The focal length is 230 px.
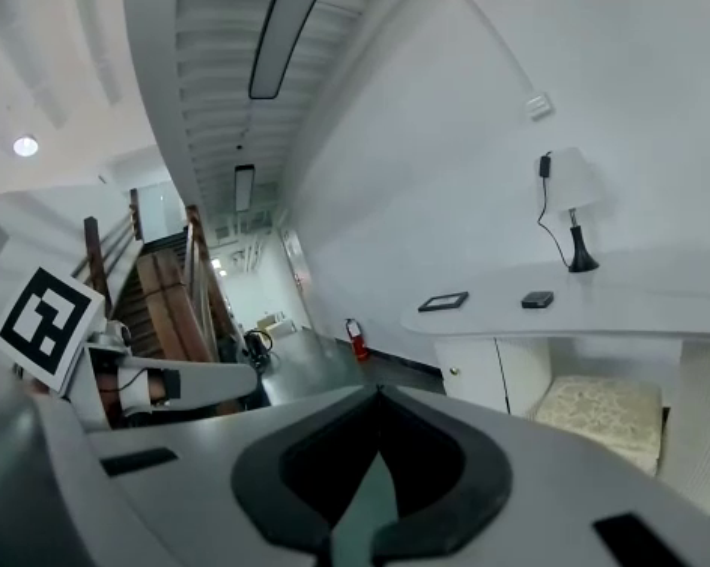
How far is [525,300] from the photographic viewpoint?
1.543 feet

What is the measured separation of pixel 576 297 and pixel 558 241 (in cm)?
39.2

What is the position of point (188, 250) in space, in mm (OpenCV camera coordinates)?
(-1395, -265, 1718)

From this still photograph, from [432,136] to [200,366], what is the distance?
124.2 cm

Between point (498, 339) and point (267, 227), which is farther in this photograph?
point (267, 227)

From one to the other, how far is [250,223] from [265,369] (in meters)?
2.509

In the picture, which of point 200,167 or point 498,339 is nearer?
point 498,339

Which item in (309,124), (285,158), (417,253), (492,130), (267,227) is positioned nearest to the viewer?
(492,130)

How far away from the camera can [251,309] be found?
13.137ft

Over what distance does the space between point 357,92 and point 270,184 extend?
8.151 ft

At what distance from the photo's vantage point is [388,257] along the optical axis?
63.01 inches

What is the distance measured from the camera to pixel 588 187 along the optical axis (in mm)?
391

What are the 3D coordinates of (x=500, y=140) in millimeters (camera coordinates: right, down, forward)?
(568, -580, 708)

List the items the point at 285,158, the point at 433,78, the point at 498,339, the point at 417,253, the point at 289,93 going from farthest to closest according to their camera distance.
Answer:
the point at 285,158 → the point at 289,93 → the point at 417,253 → the point at 433,78 → the point at 498,339

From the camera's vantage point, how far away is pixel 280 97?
1.689m

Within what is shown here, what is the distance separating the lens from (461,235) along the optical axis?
1031 millimetres

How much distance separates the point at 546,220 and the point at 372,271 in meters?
1.323

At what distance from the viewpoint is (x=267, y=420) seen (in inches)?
2.78

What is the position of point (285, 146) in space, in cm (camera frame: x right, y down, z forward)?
(-89.3, -166.2, 252.7)

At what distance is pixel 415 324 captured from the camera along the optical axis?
0.684 metres

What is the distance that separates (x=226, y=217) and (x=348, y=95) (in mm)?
3154

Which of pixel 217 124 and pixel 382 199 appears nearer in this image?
pixel 382 199

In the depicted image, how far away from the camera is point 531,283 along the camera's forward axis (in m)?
0.598
